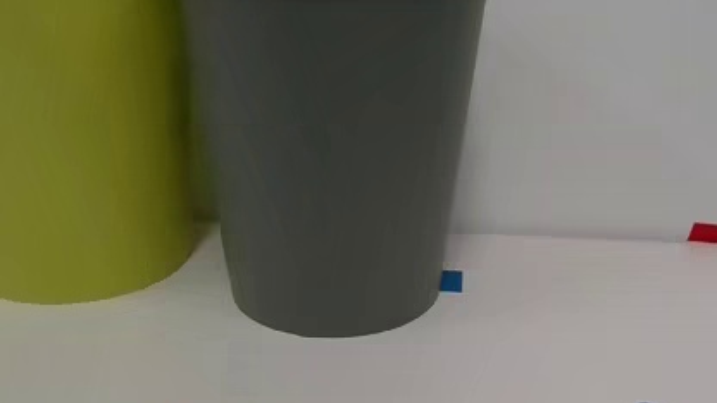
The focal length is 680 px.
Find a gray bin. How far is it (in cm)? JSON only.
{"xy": [335, 136], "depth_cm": 39.1}
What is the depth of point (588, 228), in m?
0.641
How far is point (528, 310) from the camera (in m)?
0.502
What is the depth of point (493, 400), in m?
0.396
